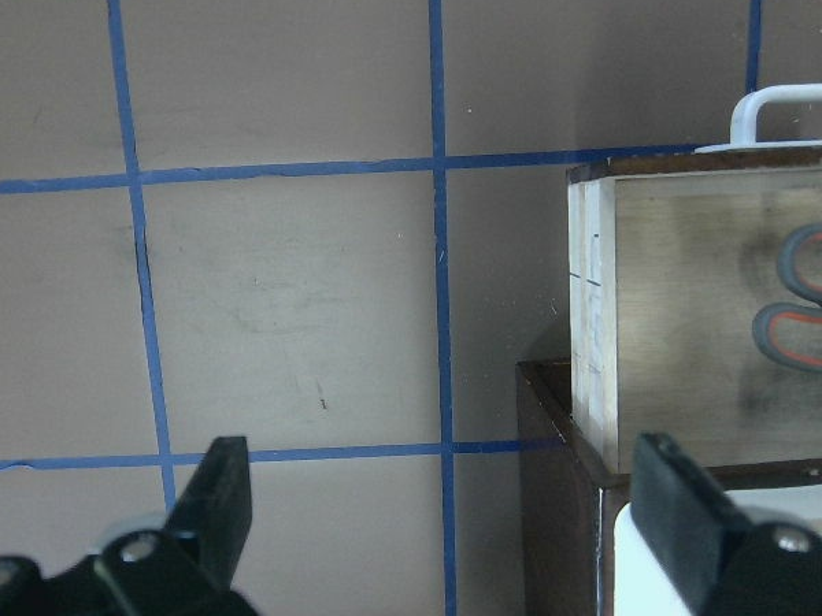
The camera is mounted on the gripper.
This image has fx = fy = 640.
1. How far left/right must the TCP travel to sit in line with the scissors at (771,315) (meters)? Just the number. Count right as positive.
0.212
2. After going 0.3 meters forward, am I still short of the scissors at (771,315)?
No.
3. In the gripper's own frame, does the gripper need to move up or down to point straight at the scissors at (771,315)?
down
